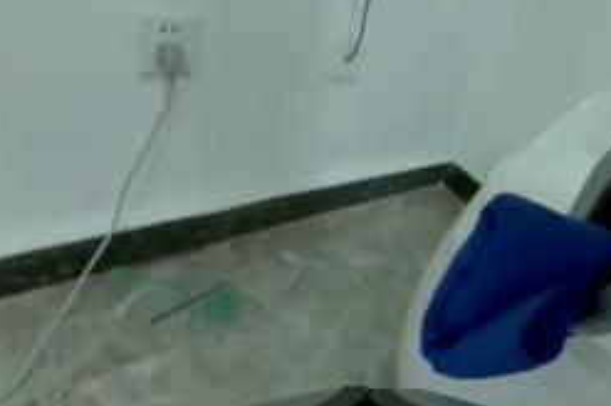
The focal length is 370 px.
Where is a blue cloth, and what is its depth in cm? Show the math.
Pixel: (505, 305)
Opposite edges: (453, 259), (570, 328)
Size in the image = √((570 − 453)² + (328 − 259)²) = 136 px
Real size ≈ 7.1 cm
Distance = focal length × real size ÷ size in the image = 370 × 7.1 ÷ 136 = 19.3 cm
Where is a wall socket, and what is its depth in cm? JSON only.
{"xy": [159, 33], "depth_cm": 45.5}
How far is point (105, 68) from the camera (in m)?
0.435
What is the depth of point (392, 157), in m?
1.033
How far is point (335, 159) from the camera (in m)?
0.871
